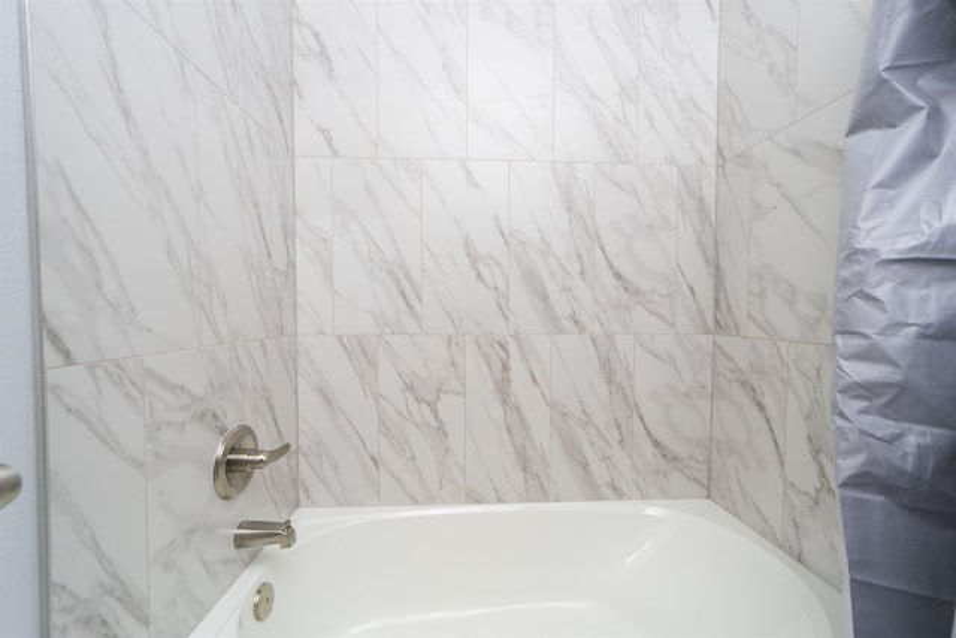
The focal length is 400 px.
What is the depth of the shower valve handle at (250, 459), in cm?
85.9
